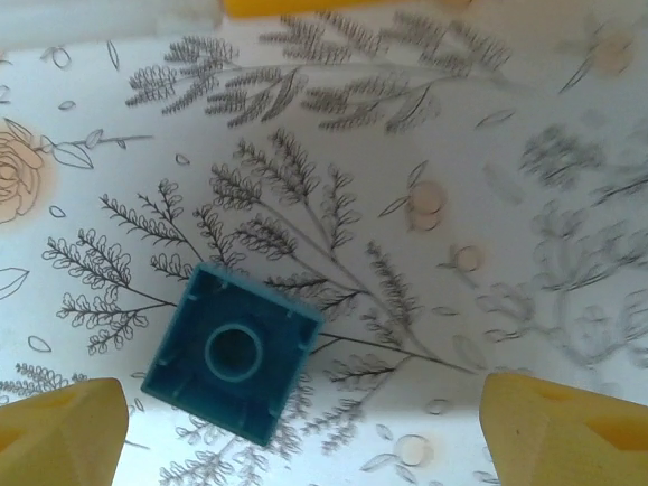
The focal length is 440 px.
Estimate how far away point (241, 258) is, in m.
0.121
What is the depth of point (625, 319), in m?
0.121
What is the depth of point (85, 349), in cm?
12.0
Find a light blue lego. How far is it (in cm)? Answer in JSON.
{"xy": [234, 352], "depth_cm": 10.8}
